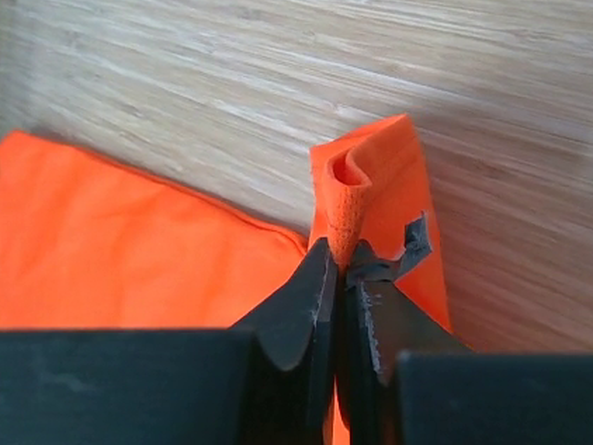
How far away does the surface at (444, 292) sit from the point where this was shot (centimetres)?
approx. 21.7 centimetres
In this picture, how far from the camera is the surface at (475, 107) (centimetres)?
approx. 20.7 centimetres
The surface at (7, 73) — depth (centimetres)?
approx. 46.9 centimetres
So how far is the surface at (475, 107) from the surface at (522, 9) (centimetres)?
approx. 4.0 centimetres
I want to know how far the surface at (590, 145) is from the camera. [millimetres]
approx. 180 millimetres
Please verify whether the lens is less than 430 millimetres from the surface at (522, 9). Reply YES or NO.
YES
